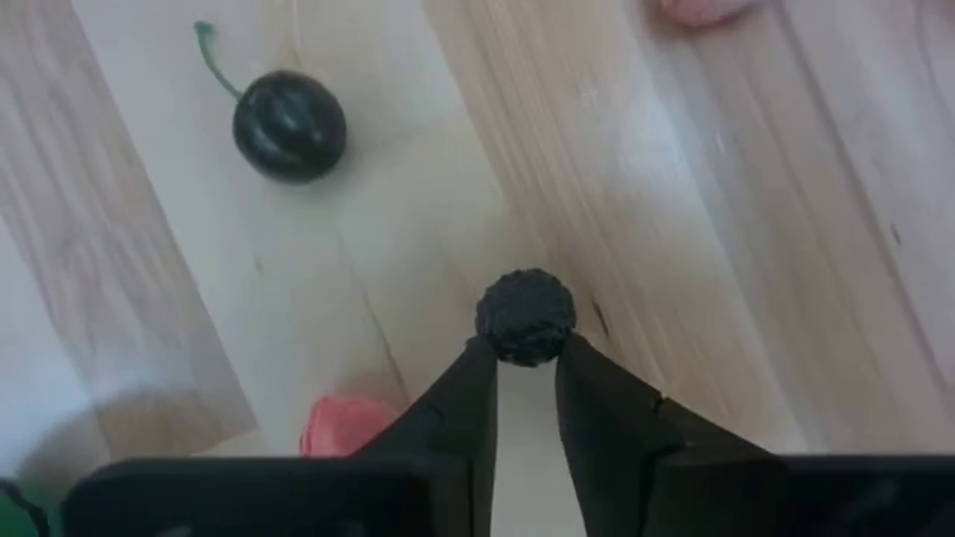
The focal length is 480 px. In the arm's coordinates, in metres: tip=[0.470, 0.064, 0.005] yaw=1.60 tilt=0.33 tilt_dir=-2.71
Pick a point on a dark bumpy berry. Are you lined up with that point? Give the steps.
Dark bumpy berry: at (525, 312)
Going straight down, the gripper lands at: (524, 353)
Error right in the picture ≈ 0.000 m
Error up in the picture ≈ 0.010 m
Picture right, in the arm's axes = (cos(yaw), sin(yaw)) = (cos(1.60), sin(1.60)) = (-0.029, 1.000)
Picture up, in the arm's axes = (-sin(yaw), cos(yaw)) = (-1.000, -0.029)
Move = error right × picture right + error up × picture up = 0.000 × (-0.029, 1.000) + 0.010 × (-1.000, -0.029) = (-0.010, 0.000) m
New position = tip + move = (0.470, 0.064) + (-0.010, 0.000) = (0.460, 0.064) m
Distance to move = √((-0.010)² + 0.000²) = 0.010 m
Lined up (within 0.02 m)? 0.010 < 0.02, so yes
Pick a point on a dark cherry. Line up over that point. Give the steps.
Dark cherry: at (291, 126)
Going straight down, the gripper lands at: (524, 353)
Error right in the picture ≈ -0.052 m
Error up in the picture ≈ 0.052 m
Picture right, in the arm's axes = (cos(yaw), sin(yaw)) = (cos(1.60), sin(1.60)) = (-0.029, 1.000)
Picture up, in the arm's axes = (-sin(yaw), cos(yaw)) = (-1.000, -0.029)
Move = error right × picture right + error up × picture up = -0.052 × (-0.029, 1.000) + 0.052 × (-1.000, -0.029) = (-0.050, -0.054) m
New position = tip + move = (0.470, 0.064) + (-0.050, -0.054) = (0.420, 0.010) m
Distance to move = √((-0.050)² + (-0.054)²) = 0.074 m
Lined up before the move (within 0.02 m)? 0.074 ≥ 0.02, so no
